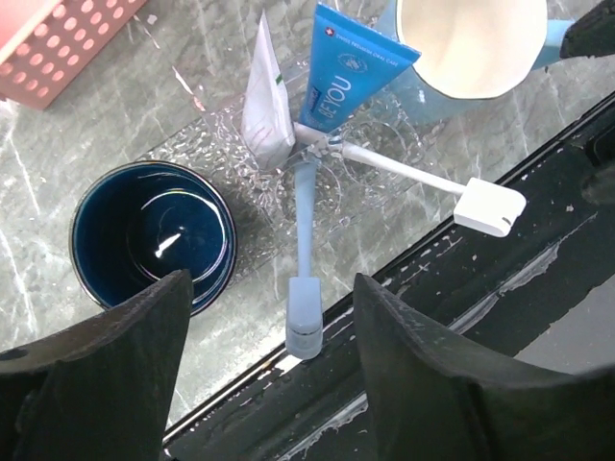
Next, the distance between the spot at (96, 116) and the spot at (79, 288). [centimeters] 12.7 cm
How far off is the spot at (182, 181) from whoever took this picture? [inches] 10.2 in
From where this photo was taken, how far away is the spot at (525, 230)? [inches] 13.6 in
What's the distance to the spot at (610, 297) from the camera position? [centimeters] 35.7 cm
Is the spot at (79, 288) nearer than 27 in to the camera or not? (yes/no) yes
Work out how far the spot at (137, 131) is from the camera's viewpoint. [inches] 11.9 in
